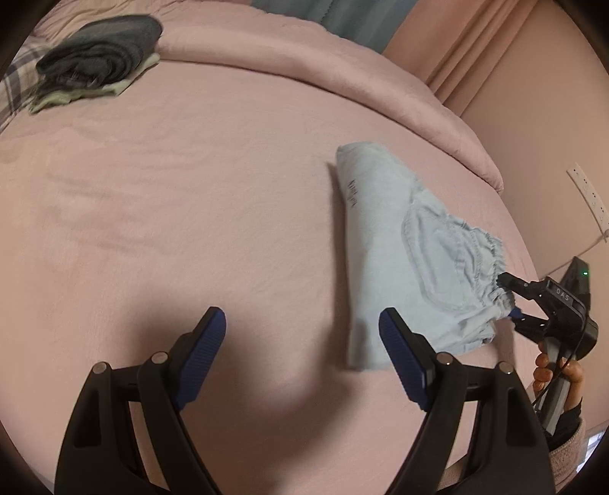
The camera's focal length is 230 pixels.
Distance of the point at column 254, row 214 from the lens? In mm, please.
Around 186 mm
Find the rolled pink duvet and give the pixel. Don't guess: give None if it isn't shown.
column 342, row 75
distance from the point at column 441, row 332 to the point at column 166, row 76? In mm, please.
Around 522 mm
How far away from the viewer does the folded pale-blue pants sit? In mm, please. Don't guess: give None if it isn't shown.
Around 175 mm
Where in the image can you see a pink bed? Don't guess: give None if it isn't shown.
column 190, row 190
